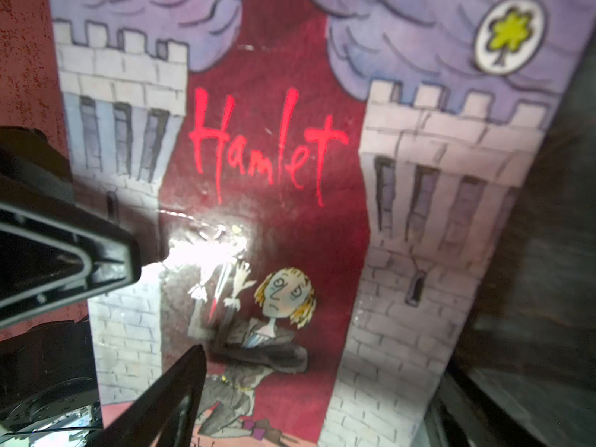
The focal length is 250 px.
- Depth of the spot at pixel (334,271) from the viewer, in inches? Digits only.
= 3.1
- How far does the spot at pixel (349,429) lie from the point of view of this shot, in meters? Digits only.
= 0.097
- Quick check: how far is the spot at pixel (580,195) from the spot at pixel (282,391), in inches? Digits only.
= 4.2
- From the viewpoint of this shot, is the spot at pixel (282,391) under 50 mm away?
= no
